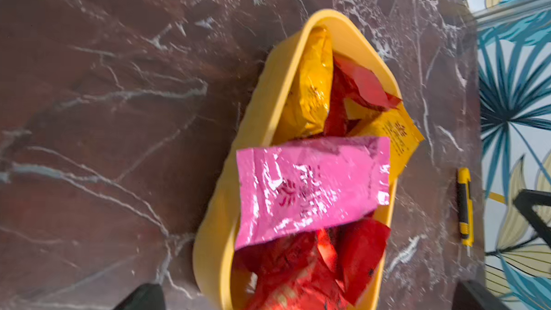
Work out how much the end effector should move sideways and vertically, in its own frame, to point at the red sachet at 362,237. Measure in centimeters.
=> 4 cm to the right; 8 cm down
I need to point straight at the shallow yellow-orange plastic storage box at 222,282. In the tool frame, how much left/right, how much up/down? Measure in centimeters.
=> 5 cm to the left; 6 cm down
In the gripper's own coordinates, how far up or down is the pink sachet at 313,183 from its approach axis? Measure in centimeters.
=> 3 cm down
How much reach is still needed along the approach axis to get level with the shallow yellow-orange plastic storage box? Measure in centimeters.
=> approximately 5 cm
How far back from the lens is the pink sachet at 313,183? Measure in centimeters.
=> approximately 19 cm
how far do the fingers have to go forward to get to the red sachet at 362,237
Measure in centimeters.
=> approximately 10 cm
